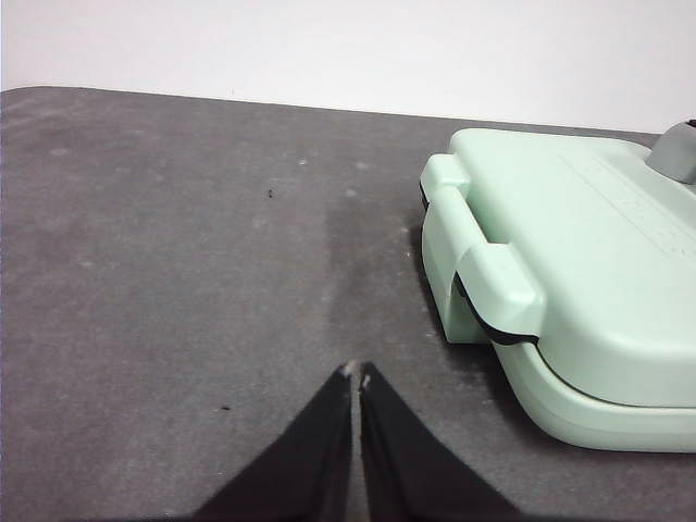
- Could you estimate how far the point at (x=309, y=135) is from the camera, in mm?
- 592 mm
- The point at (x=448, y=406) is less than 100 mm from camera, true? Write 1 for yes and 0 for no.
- 0
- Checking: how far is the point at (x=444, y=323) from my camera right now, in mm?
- 301 mm
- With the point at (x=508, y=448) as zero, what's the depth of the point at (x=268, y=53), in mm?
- 401 mm
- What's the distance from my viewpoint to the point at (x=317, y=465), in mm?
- 77 mm
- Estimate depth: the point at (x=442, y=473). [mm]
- 74 mm
